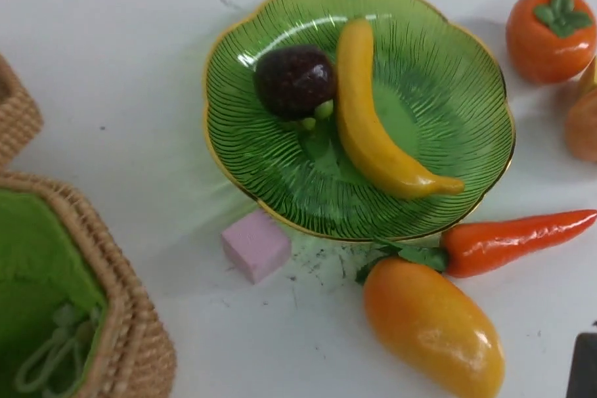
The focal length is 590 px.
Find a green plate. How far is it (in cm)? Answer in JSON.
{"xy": [438, 77], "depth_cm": 52.4}
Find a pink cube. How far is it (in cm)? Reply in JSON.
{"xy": [257, 243], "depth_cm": 40.9}
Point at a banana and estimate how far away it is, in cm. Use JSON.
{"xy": [391, 169], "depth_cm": 44.1}
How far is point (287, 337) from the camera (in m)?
0.43
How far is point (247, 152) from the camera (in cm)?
45.7
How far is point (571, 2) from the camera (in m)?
0.53
